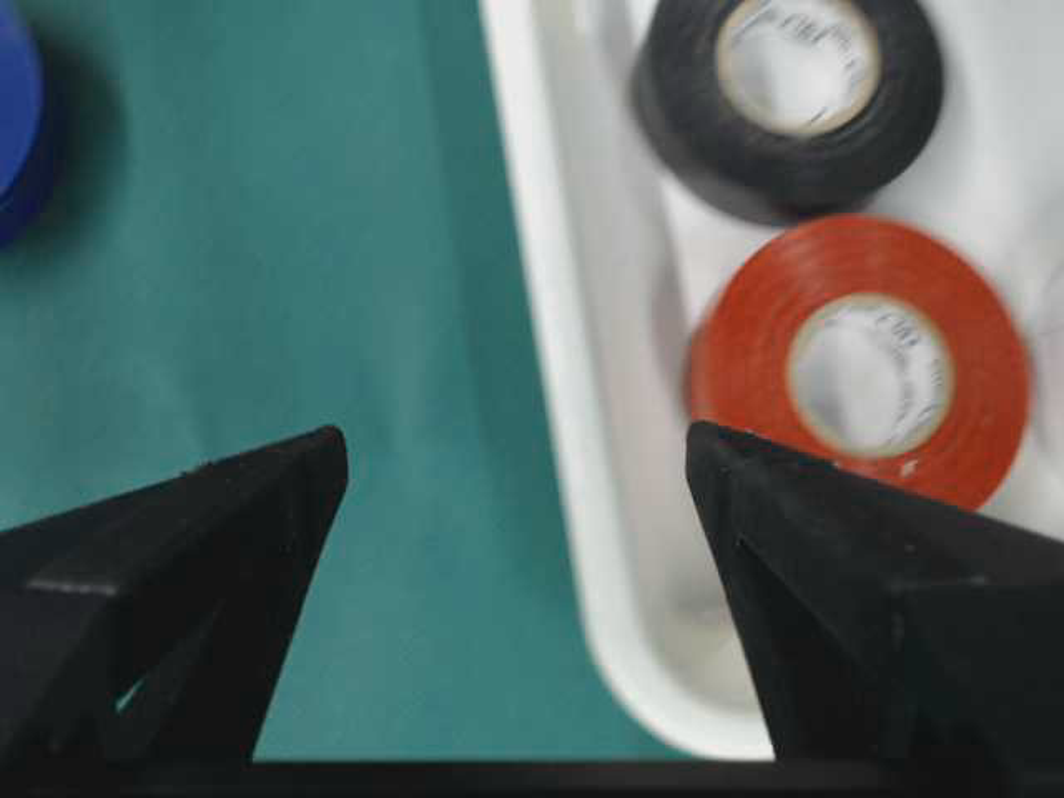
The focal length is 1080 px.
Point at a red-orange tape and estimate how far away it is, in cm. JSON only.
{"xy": [748, 356], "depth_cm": 23.9}
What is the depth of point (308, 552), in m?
0.142
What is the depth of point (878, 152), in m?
0.247
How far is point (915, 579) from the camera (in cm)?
8.9
